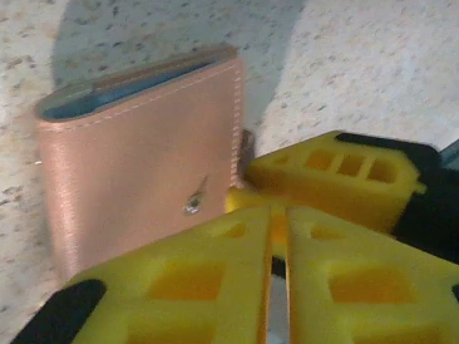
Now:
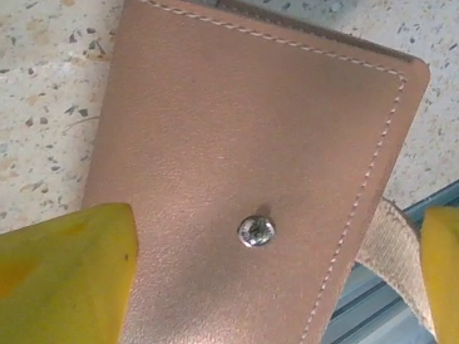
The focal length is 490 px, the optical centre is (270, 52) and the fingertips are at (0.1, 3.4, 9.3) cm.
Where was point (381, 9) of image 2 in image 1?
[253, 83]
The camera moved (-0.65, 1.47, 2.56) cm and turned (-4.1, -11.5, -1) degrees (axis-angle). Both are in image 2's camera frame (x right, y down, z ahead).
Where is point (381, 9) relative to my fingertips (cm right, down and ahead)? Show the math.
Same point in image 1: (253, 83)
Lens distortion: small
Corrected for the turn = (253, 83) rotated by (4.1, 11.5, 1) degrees = (352, 49)
Parallax in y = 49 − 9 = 40 px
Pixels from centre = 49 − 52 = -3 px
Depth = (focal length × move down − pixels from centre × move ahead) ÷ parallax = (490 × 1.47 − (-3) × 2.56) ÷ 40 = (720.3 − (-7.68)) ÷ 40 = 727.98 ÷ 40 = 18.2 cm
Right of the camera = (x − centre x) × depth ÷ focal length = (381 − 270) × 18.2 ÷ 490 = 4.1 cm
Down from the camera = (y − centre y) × depth ÷ focal length = (9 − 52) × 18.2 ÷ 490 = -1.6 cm
Offset = (right, down, depth) − fingertips = (4.1, -1.6, 18.2) − (0.1, 3.4, 9.3) = (4.0, -5.0, 8.9) cm
Between the fingers? no
